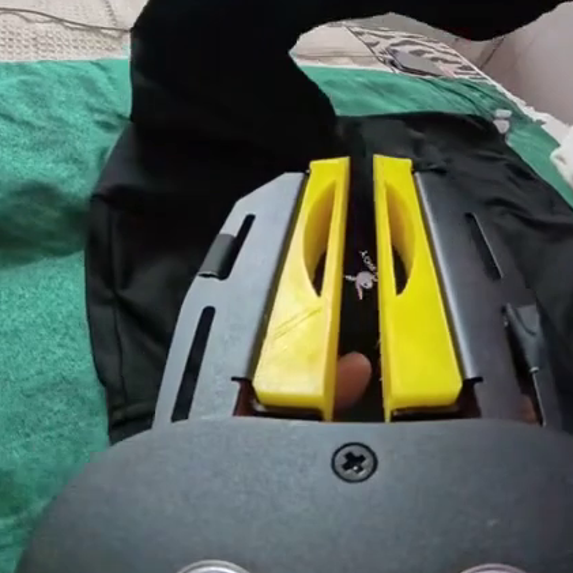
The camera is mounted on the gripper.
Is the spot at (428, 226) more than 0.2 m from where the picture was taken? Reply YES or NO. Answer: NO.
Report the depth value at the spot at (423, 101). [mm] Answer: Looks like 598 mm.
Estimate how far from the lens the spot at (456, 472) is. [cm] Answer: Maybe 5.1 cm.
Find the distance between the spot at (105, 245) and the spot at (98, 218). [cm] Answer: I'd say 2.4 cm.
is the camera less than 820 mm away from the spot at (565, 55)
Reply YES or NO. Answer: NO.
